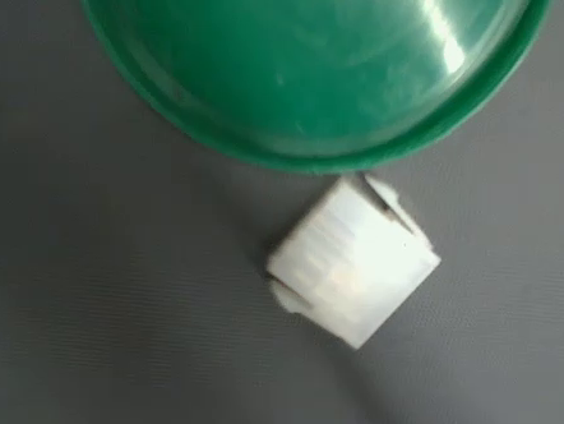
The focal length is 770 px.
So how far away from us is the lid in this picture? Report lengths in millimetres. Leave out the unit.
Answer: 144
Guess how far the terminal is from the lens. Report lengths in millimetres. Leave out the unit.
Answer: 151
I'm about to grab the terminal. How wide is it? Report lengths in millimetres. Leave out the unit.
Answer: 29
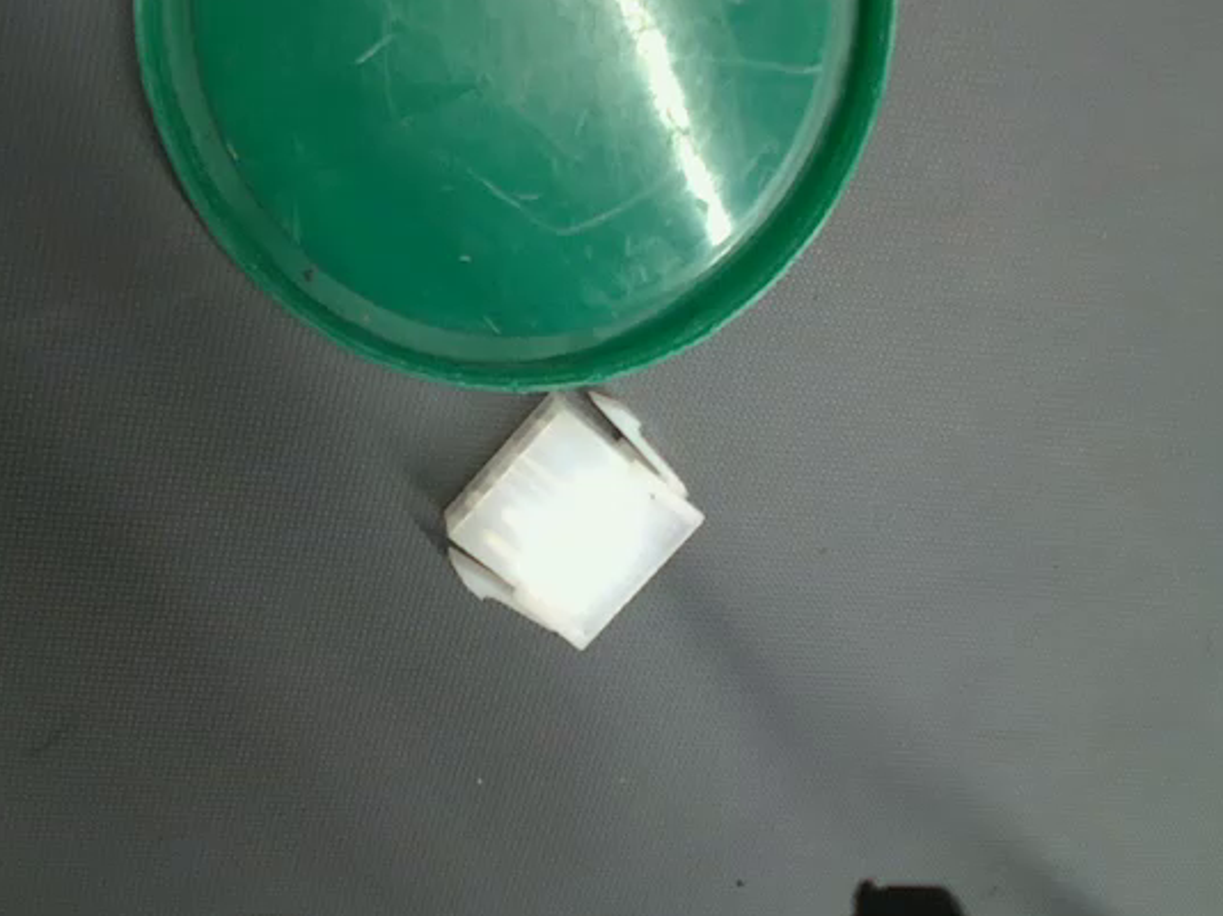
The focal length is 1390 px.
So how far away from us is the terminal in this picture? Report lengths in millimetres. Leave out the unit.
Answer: 180
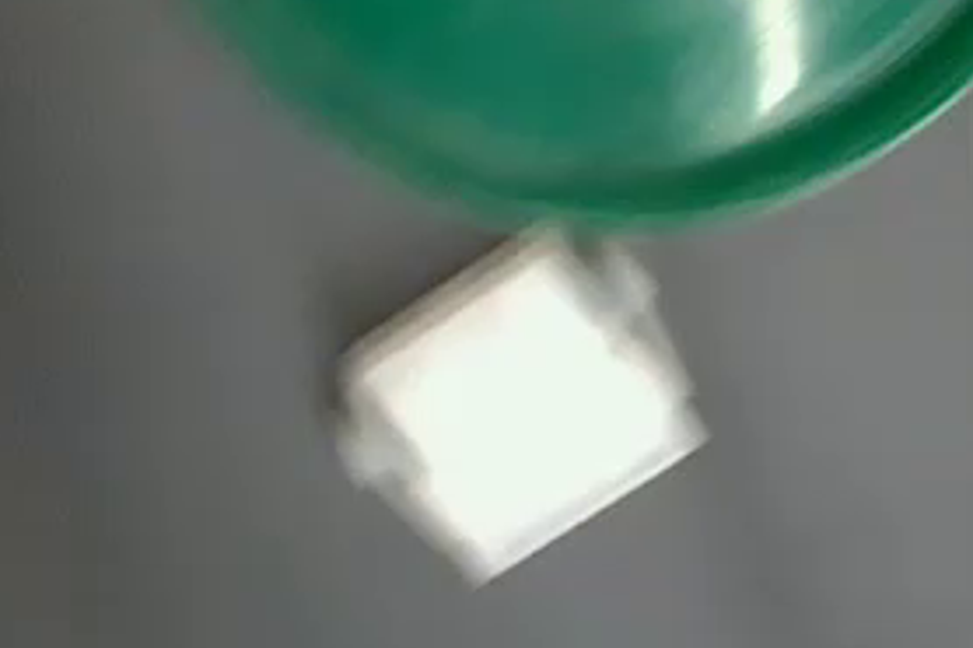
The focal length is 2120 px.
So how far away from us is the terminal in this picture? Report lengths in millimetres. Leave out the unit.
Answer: 200
